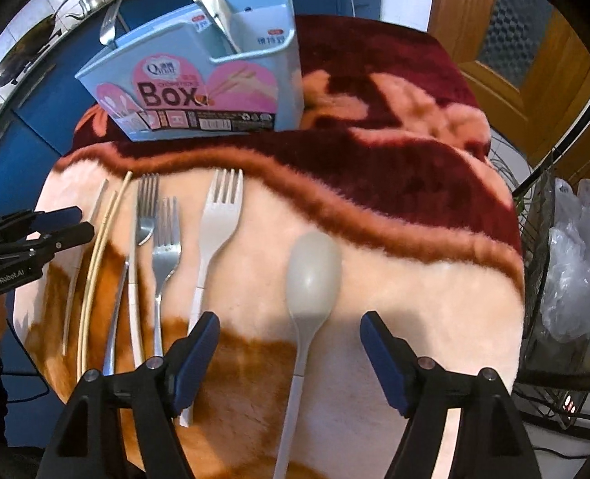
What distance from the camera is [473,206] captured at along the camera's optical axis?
0.434 ft

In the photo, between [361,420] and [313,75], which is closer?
[361,420]

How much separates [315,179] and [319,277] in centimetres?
6.3

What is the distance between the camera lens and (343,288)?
126 mm

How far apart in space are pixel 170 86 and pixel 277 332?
179 millimetres

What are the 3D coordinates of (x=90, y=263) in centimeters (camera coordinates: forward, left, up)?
(15.1, 17.7, -1.8)

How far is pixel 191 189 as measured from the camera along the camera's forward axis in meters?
0.160

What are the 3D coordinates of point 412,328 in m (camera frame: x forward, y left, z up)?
(0.114, -0.065, -0.048)

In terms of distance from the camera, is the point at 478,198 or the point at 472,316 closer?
the point at 472,316

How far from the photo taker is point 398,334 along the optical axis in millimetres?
114

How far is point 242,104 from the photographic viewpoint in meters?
0.150

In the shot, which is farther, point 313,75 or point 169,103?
point 313,75

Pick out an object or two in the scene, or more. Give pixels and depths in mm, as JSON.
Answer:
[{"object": "blanket-covered counter", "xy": [425, 278], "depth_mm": 123}, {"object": "grey plastic spoon", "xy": [313, 273], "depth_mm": 129}]

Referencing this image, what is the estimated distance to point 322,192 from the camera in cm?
14.7

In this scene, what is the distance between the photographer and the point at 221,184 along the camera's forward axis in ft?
0.512

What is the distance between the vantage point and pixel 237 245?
14.1 cm

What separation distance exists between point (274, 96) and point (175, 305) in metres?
0.151

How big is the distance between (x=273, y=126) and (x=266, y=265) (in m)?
0.108
